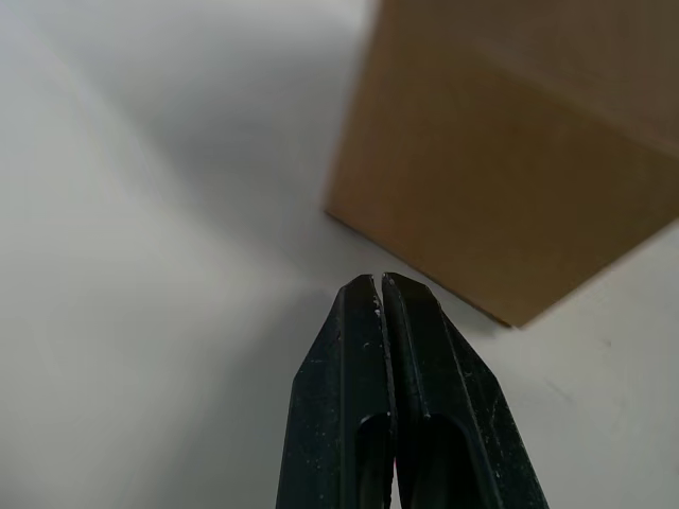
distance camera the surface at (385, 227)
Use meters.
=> 0.103 m
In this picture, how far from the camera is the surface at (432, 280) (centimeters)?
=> 10.8 cm
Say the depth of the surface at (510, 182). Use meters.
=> 0.075 m
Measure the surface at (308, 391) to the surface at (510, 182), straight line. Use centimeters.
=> 5.0 cm
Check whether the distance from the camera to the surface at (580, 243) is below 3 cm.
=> no
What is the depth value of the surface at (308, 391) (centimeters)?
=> 6.2 cm
